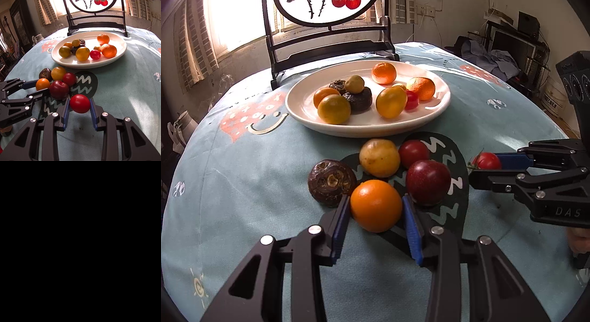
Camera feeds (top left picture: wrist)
How far away from the viewer does the plate at pixel (121, 40) sit in centimeters? A rough figure will do. Return JSON. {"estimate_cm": 21}
How far away does the red tomato at pixel (80, 103) sit from the point where this was shot in centimeters? A rough figure will do. Return JSON. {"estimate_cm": 10}
How far off is point (111, 91) from whoever took this picture in centimeters? A rough figure will do. Return JSON. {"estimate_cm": 14}
Which one is farther, camera-wise: point (33, 105) or point (62, 43)? Return JSON. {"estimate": "point (62, 43)"}
Report the depth value at point (128, 69). In centimeters, please. A rough figure will do. Return JSON. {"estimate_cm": 16}
Point (37, 103) or point (85, 138), which one's closer? Return JSON. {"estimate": "point (85, 138)"}
What depth does the camera see point (82, 36) at in centimeters? A rough figure will do. Return JSON. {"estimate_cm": 31}
Between the red tomato at pixel (80, 103) and the plate at pixel (121, 40), what's the distance in centimeters? A rough figure will do. Return JSON. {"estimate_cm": 25}
